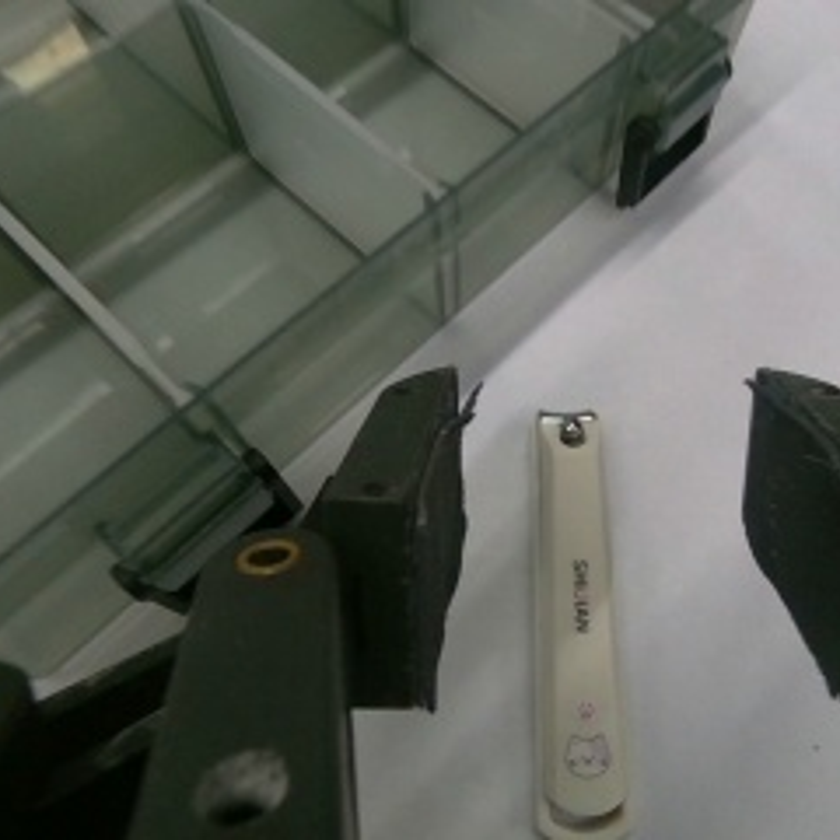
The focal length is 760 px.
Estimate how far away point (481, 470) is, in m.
0.147
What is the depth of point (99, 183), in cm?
14.8
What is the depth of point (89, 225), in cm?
15.2
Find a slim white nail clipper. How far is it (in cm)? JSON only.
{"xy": [582, 726], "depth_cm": 11.9}
